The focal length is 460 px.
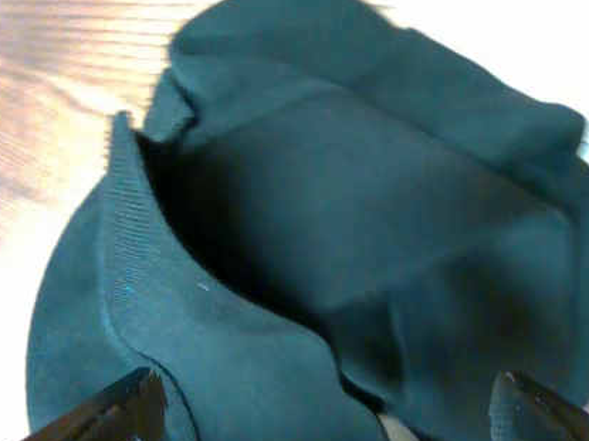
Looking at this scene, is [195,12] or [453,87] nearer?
[453,87]

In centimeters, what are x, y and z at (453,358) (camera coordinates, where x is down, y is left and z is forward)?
(4.8, -5.6, 15.7)

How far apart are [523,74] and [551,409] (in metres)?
0.14

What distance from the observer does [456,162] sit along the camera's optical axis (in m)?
0.16

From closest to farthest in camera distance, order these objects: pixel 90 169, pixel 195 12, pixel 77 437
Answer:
pixel 77 437, pixel 195 12, pixel 90 169

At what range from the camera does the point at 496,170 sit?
163 millimetres

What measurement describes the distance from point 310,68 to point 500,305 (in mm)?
118

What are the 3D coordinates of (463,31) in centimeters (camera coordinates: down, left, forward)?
(-7.7, -6.9, 18.2)

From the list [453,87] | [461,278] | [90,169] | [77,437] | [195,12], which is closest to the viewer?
[77,437]

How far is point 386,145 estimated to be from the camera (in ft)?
0.55

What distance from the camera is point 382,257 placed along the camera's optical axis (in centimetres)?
15.9

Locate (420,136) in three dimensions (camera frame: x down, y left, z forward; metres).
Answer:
(-0.031, -0.048, 0.170)

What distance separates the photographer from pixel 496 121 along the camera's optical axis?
0.549 ft

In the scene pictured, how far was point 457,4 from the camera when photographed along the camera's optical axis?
0.18 m

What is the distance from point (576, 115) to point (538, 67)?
24 mm

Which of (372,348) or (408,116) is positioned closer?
(372,348)

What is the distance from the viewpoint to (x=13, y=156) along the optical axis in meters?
0.31

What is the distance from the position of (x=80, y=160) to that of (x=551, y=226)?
0.26m

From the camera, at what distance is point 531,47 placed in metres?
0.17

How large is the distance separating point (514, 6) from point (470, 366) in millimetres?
138

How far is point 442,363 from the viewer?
6.21 inches

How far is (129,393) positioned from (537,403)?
0.07 m

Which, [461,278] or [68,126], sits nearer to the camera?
[461,278]
